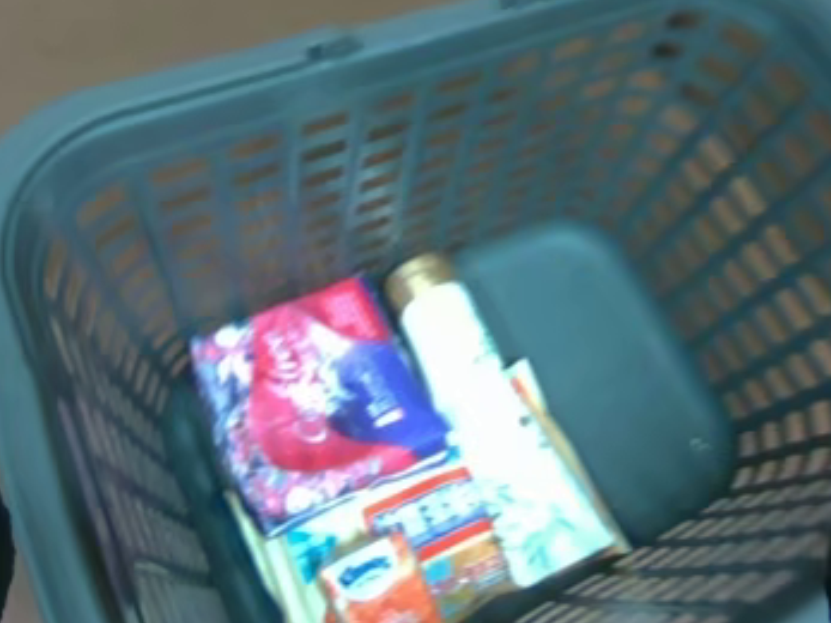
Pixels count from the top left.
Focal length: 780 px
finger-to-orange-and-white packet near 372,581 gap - 34.9 cm.
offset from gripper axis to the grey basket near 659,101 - 16.1 cm right / 6.0 cm down.
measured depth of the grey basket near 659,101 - 49.2 cm.
